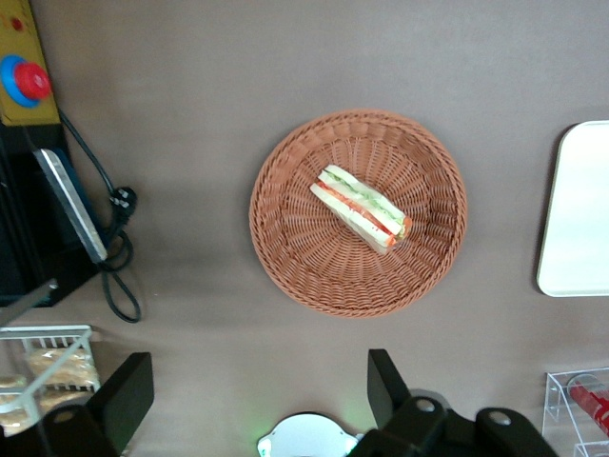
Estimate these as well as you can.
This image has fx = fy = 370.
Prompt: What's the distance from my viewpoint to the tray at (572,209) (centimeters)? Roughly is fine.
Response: 54 cm

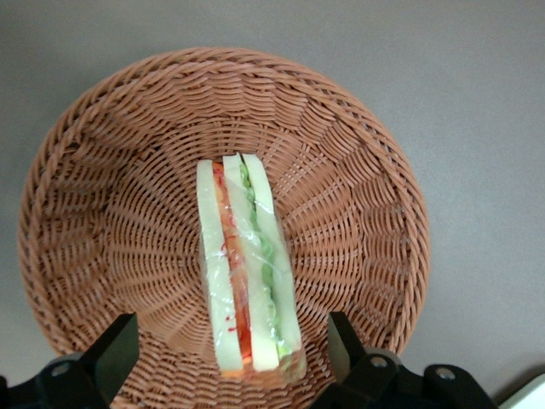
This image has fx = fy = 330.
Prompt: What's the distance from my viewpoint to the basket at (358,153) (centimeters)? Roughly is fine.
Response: 23 cm

